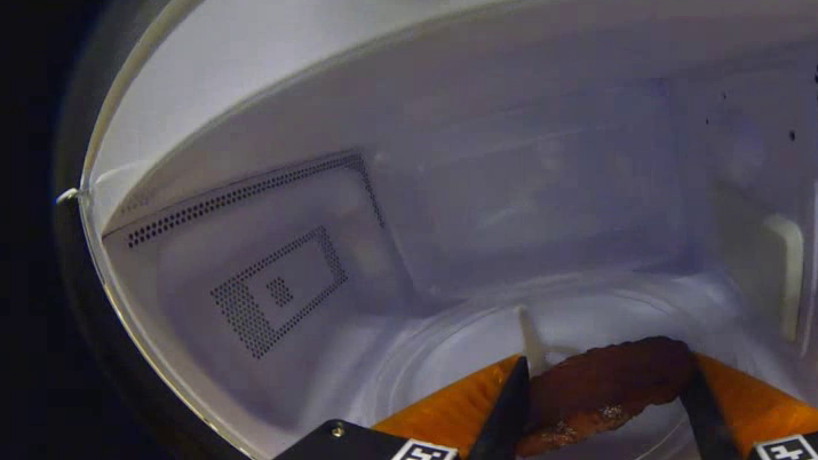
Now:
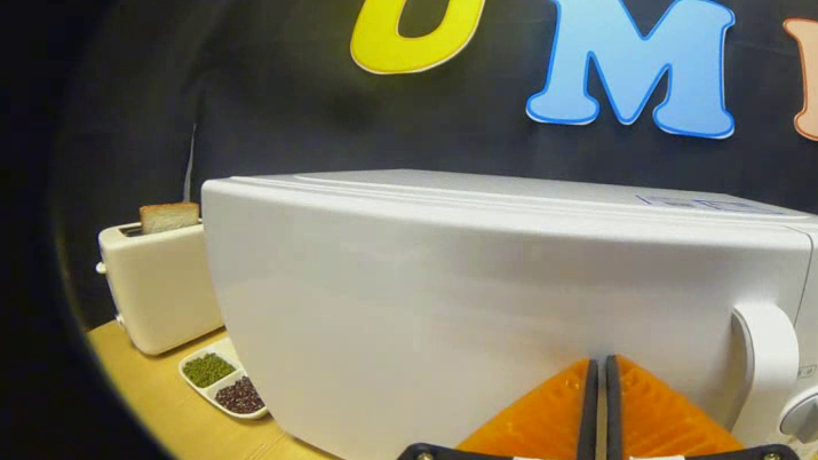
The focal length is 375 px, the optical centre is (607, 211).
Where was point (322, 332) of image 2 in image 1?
out of view
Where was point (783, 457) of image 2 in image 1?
on the gripper
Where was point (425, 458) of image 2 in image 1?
on the gripper
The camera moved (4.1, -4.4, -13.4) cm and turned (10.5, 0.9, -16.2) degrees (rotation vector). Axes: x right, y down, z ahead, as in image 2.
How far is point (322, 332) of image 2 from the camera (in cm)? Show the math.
Match in image 1: out of view, so can't triangulate
Depth ~ 12.7 cm
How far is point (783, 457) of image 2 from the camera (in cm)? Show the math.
Match in image 1: it moves with the camera, so can't triangulate
Depth ~ 6.3 cm
